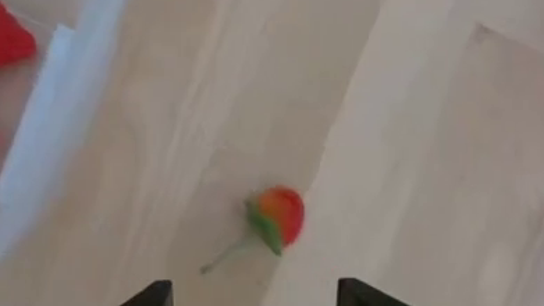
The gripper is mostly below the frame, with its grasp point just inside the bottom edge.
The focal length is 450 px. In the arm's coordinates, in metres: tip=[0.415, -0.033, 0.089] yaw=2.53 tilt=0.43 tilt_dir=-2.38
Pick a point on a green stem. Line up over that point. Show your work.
Green stem: at (244, 244)
Spot straight below the gripper: (215, 274)
Offset right in the image: about 0.013 m
Offset up in the image: about 0.013 m
Image right, in the arm's axes = (cos(yaw), sin(yaw)) = (cos(2.53), sin(2.53)) = (-0.819, 0.574)
Image up, in the arm's axes = (-sin(yaw), cos(yaw)) = (-0.574, -0.819)
Move = offset right * image right + offset up * image up = 0.013 * (-0.819, 0.574) + 0.013 * (-0.574, -0.819) = (-0.018, -0.003) m
Goal = tip + move = (0.415, -0.033) + (-0.018, -0.003) = (0.397, -0.036) m
Length of the move = sqrt((-0.018)^2 + (-0.003)^2) = 0.018 m
Lined up already (within 0.02 m)? 0.018 < 0.02, so yes
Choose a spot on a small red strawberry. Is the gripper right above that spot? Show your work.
Small red strawberry: at (274, 206)
Spot straight below the gripper: (215, 274)
Offset right in the image: about 0.025 m
Offset up in the image: about 0.029 m
Image right, in the arm's axes = (cos(yaw), sin(yaw)) = (cos(2.53), sin(2.53)) = (-0.819, 0.574)
Image up, in the arm's axes = (-sin(yaw), cos(yaw)) = (-0.574, -0.819)
Move = offset right * image right + offset up * image up = 0.025 * (-0.819, 0.574) + 0.029 * (-0.574, -0.819) = (-0.037, -0.009) m
Goal = tip + move = (0.415, -0.033) + (-0.037, -0.009) = (0.378, -0.042) m
Length of the move = sqrt((-0.037)^2 + (-0.009)^2) = 0.038 m
Lined up (within 0.02 m)? 0.038 >= 0.02, so no
